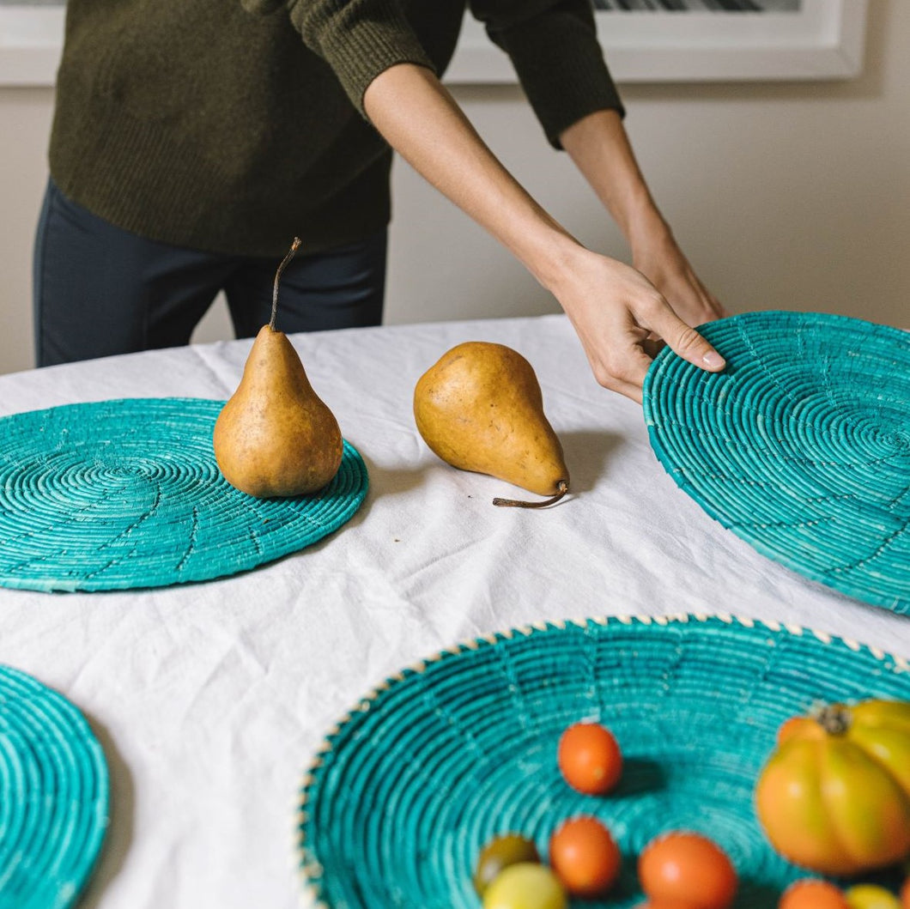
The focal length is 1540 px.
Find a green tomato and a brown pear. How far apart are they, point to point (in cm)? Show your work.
Green tomato: at (502, 858), depth ≈ 67.2 cm
Brown pear: at (276, 422), depth ≈ 94.8 cm
Gap in the image plane ≈ 23.6 cm
Depth gap = 94.8 - 67.2 = 27.6 cm
Straight-line distance = √(gap in the image plane² + depth gap²) = √(23.6² + 27.6²) = 36.3 cm
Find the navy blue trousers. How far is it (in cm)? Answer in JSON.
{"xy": [181, 287], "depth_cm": 141.6}
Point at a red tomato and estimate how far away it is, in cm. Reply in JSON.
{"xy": [585, 857], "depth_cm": 67.0}
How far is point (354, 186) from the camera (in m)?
1.455
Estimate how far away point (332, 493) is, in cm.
98.4
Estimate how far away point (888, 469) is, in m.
0.961
